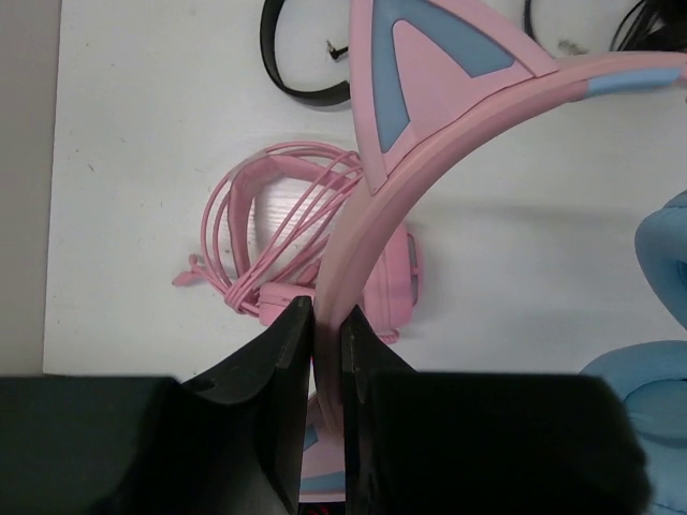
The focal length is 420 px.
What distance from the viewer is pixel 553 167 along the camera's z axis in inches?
15.90

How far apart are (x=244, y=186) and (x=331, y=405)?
30.2 centimetres

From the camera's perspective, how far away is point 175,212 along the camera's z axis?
1.488 feet

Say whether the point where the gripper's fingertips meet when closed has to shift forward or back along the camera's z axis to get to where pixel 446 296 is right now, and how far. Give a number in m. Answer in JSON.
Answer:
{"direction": "forward", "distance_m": 0.273}

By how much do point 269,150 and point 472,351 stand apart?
0.924 ft

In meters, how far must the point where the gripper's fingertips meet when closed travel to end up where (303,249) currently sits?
0.283

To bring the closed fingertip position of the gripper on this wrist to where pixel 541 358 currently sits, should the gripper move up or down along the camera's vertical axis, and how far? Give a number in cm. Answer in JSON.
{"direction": "down", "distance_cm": 8.0}

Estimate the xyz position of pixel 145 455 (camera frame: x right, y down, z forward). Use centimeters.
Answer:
(-1.6, 1.6, 3.5)

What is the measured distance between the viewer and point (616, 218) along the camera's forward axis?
399mm

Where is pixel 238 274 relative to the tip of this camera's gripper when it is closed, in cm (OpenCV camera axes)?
(-8.8, -0.5, 23.2)

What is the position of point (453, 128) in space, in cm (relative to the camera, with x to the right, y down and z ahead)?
(2.8, -3.3, 10.6)

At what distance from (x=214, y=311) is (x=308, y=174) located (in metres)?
0.182

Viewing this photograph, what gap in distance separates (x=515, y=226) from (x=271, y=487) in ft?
1.278

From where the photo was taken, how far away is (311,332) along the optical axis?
0.130 metres

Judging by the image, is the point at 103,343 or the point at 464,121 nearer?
the point at 464,121

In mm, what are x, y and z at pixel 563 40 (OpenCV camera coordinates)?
(209, -211, 398)

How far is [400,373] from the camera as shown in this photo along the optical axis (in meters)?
0.036

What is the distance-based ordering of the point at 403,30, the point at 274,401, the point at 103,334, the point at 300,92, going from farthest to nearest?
1. the point at 103,334
2. the point at 300,92
3. the point at 403,30
4. the point at 274,401

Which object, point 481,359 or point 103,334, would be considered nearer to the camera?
point 481,359

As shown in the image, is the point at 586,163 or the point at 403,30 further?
the point at 586,163

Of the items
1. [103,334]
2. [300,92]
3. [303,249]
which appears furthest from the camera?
[103,334]

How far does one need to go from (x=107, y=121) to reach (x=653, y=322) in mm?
597

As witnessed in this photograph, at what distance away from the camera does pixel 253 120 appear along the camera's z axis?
0.439 m

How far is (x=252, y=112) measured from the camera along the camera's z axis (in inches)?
17.26

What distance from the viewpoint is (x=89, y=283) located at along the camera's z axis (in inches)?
18.49

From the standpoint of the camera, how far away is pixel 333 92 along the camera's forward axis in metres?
0.388

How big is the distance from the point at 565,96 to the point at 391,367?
0.080 m
